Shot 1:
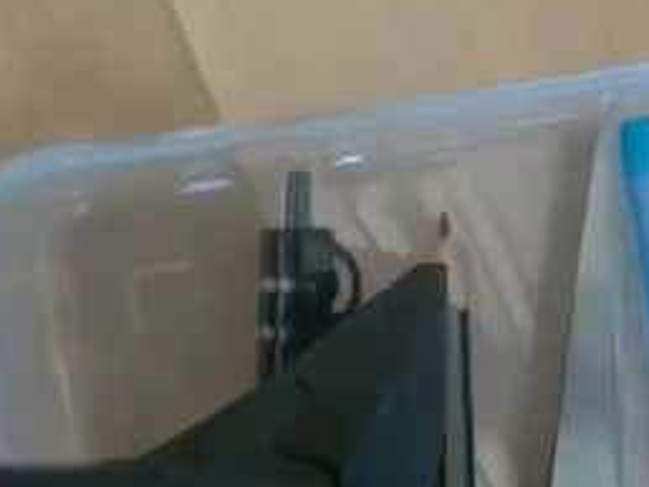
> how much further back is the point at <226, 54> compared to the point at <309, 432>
About 7.0 cm
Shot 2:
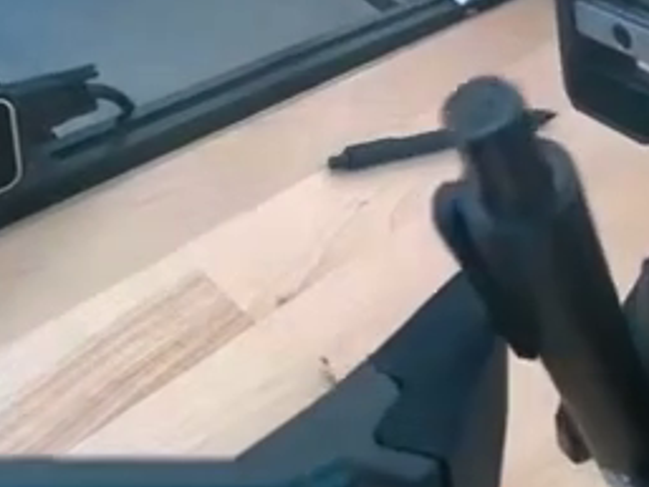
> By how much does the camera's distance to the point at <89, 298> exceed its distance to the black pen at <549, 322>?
About 24.6 cm
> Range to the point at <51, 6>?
About 152.2 cm
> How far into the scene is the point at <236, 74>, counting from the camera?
About 41.8 cm
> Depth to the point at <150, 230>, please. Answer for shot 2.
About 34.9 cm
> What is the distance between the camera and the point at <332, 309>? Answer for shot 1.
About 13.9 cm
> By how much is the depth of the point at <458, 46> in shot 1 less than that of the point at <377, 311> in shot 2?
19.7 cm
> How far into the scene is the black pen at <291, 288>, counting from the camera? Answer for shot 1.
About 13.7 cm
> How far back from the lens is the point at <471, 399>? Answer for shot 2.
About 7.5 cm
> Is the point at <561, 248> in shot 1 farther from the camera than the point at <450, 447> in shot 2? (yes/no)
Yes
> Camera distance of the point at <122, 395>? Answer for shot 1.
About 13.6 cm
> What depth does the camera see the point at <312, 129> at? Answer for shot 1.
About 13.9 cm
